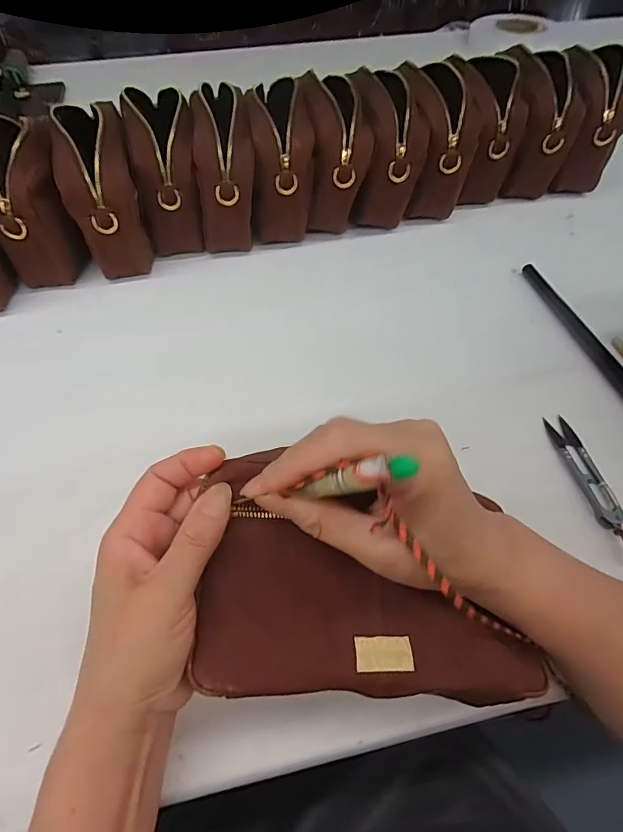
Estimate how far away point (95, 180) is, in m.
0.468
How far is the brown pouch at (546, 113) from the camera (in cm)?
60.7
